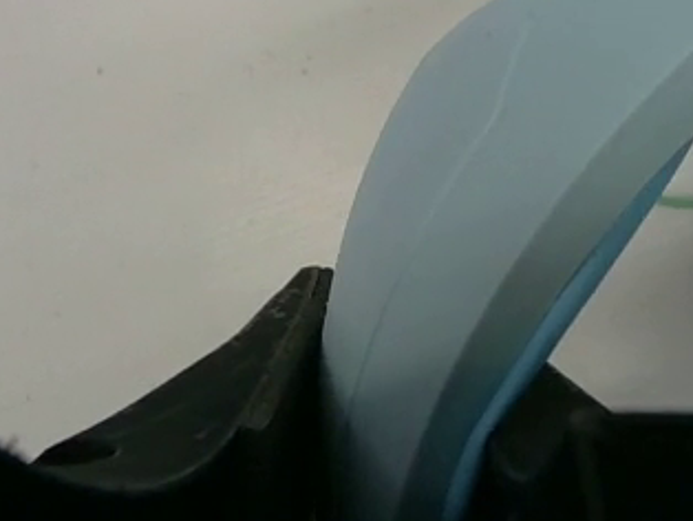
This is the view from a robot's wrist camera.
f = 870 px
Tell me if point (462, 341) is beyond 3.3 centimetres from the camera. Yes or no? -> yes
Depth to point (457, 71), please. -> 9.2 centimetres
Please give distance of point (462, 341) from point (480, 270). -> 0.6 centimetres
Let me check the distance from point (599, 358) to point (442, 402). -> 29.9 centimetres
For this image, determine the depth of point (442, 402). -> 7.8 centimetres
